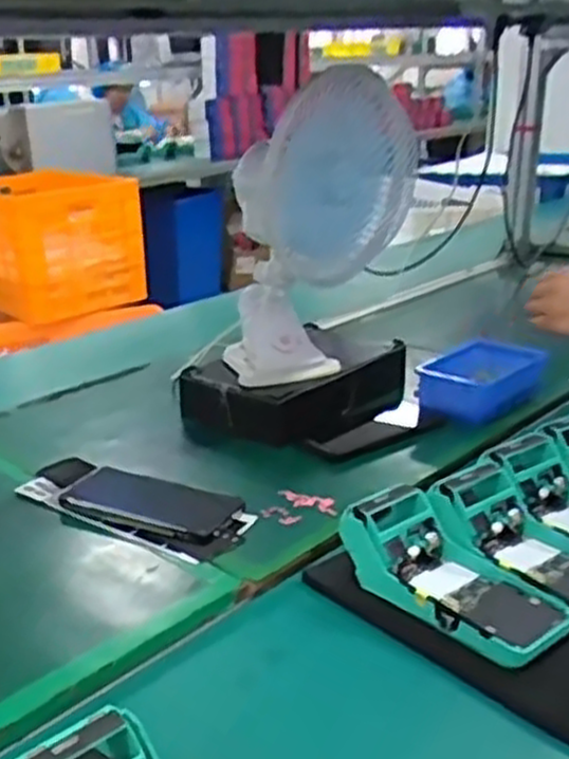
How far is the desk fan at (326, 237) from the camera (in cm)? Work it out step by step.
Opposite edges: (376, 72), (239, 384)
Real size ≈ 38.2 cm
Size in pixels = √((376 − 239)² + (384 − 72)²) = 341 px
Focal length ≈ 830 px
Distance from the camera = focal length × real size / size in pixels = 830 × 38.2 / 341 = 93.0 cm
